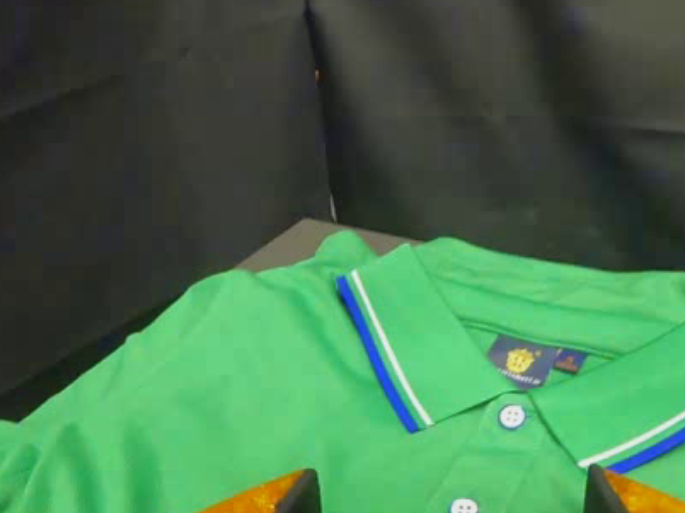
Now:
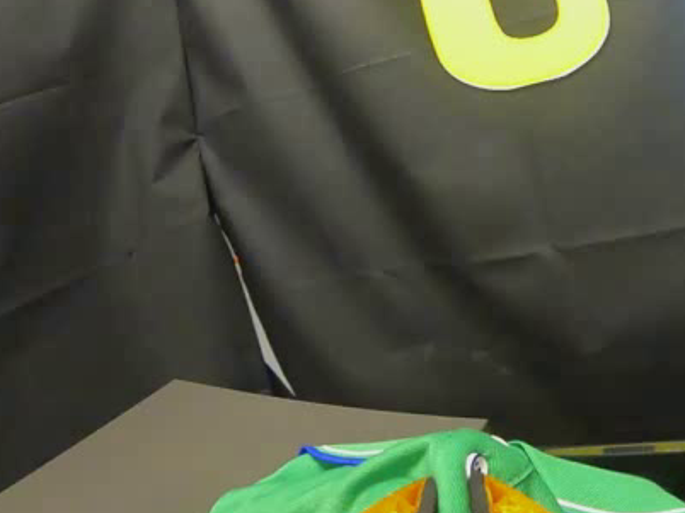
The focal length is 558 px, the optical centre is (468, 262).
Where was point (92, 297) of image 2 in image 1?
[133, 108]
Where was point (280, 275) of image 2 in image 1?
[371, 109]
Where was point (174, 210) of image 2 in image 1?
[257, 5]
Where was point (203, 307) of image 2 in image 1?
[267, 136]
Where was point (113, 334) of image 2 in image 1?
[150, 159]
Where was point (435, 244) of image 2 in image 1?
[578, 104]
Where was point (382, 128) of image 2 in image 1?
out of view
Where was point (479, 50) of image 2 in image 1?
out of view
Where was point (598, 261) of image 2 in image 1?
out of view
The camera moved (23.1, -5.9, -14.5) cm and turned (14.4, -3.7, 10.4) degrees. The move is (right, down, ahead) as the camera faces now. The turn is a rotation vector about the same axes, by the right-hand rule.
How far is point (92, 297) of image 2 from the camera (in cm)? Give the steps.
Match in image 1: (133, 108)
Lens distortion: too large to triangulate
Depth: about 78.7 cm
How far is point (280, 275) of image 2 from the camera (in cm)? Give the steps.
Match in image 1: (371, 109)
Lens distortion: too large to triangulate
Depth: about 99.8 cm
